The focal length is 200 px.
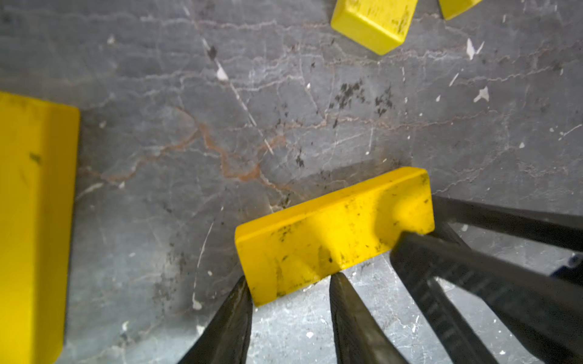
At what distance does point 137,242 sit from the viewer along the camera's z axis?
0.081m

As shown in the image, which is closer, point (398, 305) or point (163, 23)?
point (163, 23)

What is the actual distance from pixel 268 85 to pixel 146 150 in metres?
0.053

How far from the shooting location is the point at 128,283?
3.26 inches

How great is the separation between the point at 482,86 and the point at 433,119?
3.6 centimetres

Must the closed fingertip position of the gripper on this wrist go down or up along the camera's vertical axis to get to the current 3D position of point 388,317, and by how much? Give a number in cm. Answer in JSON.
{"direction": "down", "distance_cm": 2.8}

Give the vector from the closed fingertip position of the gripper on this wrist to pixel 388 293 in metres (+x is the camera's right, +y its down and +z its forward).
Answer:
(0.056, 0.013, 0.021)

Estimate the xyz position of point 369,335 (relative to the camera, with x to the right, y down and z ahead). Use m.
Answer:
(0.023, 0.045, 0.060)

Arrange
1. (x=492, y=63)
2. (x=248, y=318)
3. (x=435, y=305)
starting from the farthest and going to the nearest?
(x=492, y=63)
(x=248, y=318)
(x=435, y=305)

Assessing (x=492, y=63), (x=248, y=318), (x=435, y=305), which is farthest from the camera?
(x=492, y=63)

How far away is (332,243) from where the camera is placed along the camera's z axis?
8.4 cm

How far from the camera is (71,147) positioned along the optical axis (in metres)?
0.068

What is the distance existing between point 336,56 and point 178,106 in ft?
0.226

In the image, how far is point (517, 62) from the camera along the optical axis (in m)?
0.115

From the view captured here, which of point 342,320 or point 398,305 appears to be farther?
point 398,305

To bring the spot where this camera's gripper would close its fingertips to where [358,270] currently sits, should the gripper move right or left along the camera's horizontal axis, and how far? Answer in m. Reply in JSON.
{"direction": "right", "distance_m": 0.036}

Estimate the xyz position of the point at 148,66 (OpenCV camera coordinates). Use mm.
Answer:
(-52, -37, 74)

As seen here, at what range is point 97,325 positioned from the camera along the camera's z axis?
0.082 m

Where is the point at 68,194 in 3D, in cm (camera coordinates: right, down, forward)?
(-7.7, 0.7, 7.1)

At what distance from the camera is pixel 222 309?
71 millimetres

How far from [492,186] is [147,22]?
0.626 feet

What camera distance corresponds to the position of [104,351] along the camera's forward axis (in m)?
0.084

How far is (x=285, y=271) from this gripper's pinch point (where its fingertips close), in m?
0.019

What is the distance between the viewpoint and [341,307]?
75mm

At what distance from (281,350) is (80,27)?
15.1 centimetres

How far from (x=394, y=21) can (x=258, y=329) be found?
0.141m

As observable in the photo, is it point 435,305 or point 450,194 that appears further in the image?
point 450,194
